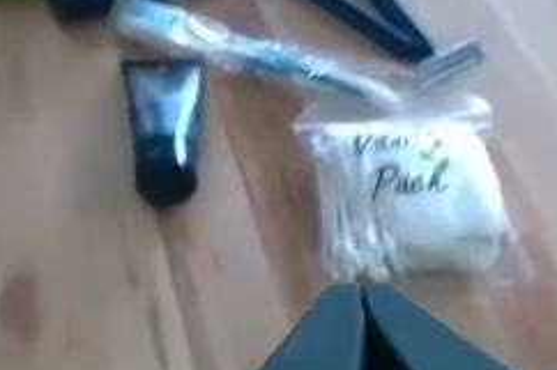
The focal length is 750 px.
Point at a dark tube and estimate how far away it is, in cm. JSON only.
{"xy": [162, 129], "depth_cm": 35.2}
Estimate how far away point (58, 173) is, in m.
0.362
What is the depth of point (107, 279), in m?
0.330
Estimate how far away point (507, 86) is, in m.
0.412
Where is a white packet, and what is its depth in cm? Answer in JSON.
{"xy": [403, 194], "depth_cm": 33.5}
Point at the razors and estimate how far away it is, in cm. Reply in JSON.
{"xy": [337, 1], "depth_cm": 43.8}
